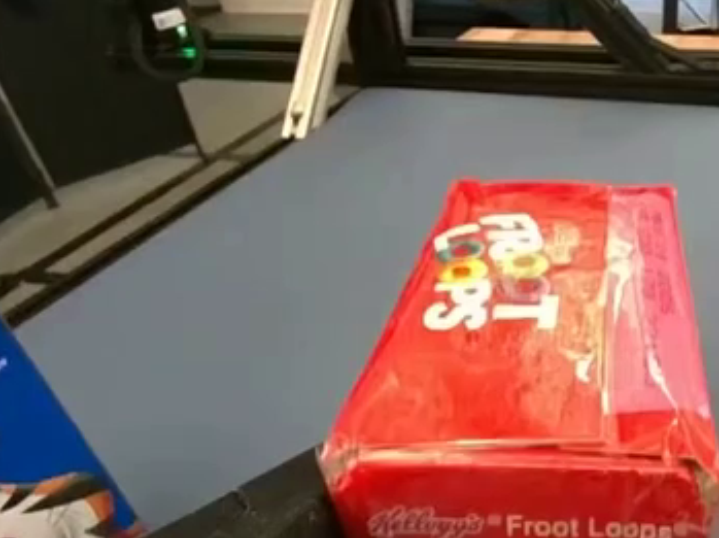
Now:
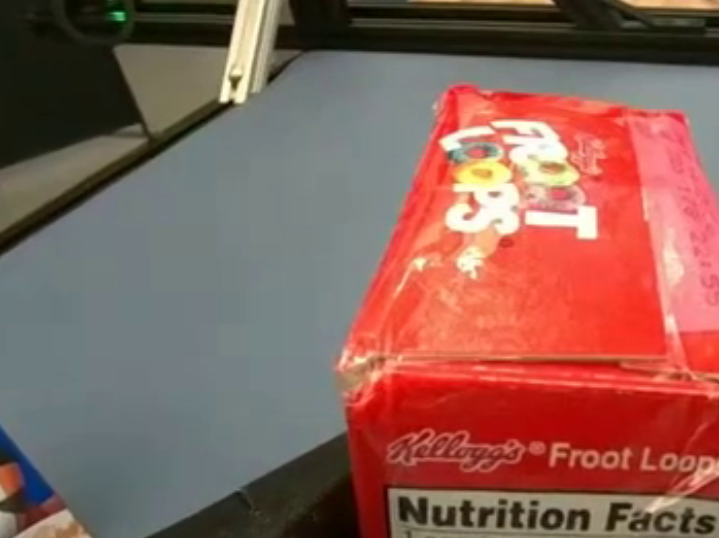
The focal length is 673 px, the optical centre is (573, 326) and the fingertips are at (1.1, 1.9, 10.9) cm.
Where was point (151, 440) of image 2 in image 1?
[219, 467]
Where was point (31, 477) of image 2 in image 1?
[120, 503]
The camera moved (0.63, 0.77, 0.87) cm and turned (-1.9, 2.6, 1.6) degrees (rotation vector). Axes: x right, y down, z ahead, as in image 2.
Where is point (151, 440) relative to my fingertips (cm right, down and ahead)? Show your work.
Same point in image 1: (219, 467)
Lens distortion: small
Corrected for the turn = (219, 467) rotated by (1.9, -2.6, -1.6) degrees = (185, 458)
Shift in x = 185 − 151 = 34 px
Pixels from centre = 185 − 573 = -388 px
Depth = (focal length × move right − pixels from centre × move ahead) ÷ shift = (673 × 0.63 − (-388) × 0.87) ÷ 34 = (423.99 − (-337.56)) ÷ 34 = 761.55 ÷ 34 = 22.4 cm
Right of the camera ≈ -14.2 cm
Down from the camera ≈ 3.8 cm
Offset = (right, down, depth) − fingertips = (-14.2, 3.8, 22.4) − (1.1, 1.9, 10.9) = (-15.3, 1.9, 11.5) cm
Between the fingers? no
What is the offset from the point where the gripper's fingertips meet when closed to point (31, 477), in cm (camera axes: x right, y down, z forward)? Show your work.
Same point in image 1: (120, 503)
Lens distortion: small
Corrected for the turn = (120, 503) rotated by (1.9, -2.6, -1.6) degrees = (83, 498)
Shift in x = 83 − 31 = 52 px
Pixels from centre = 83 − 573 = -490 px
Depth = (focal length × move right − pixels from centre × move ahead) ÷ shift = (673 × 0.63 − (-490) × 0.87) ÷ 52 = (423.99 − (-426.3)) ÷ 52 = 850.29 ÷ 52 = 16.4 cm
Right of the camera ≈ -13.4 cm
Down from the camera ≈ 3.7 cm
Offset = (right, down, depth) − fingertips = (-13.4, 3.7, 16.4) − (1.1, 1.9, 10.9) = (-14.5, 1.8, 5.5) cm
Between the fingers? no
